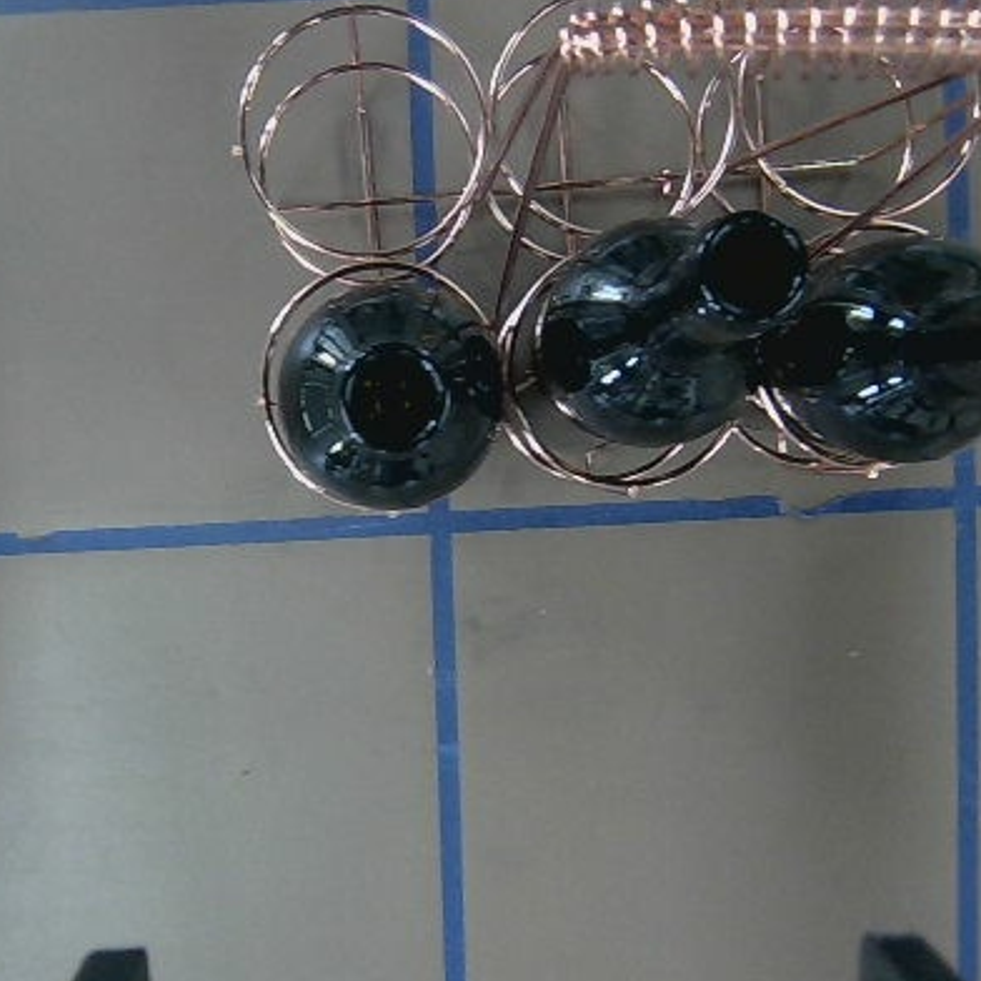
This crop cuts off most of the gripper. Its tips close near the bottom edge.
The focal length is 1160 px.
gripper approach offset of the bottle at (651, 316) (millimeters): 170
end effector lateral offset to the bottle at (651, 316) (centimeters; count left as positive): -5
